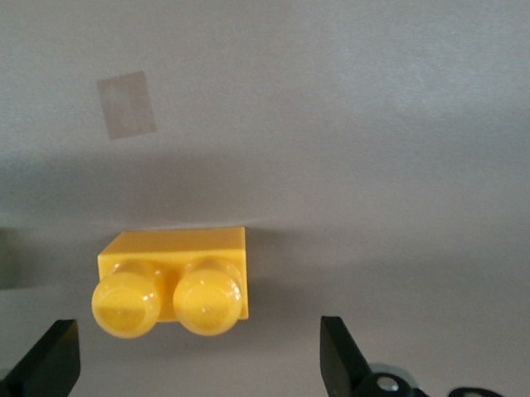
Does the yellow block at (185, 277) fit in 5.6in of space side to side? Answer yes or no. Yes
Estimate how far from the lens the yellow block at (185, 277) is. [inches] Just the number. 6
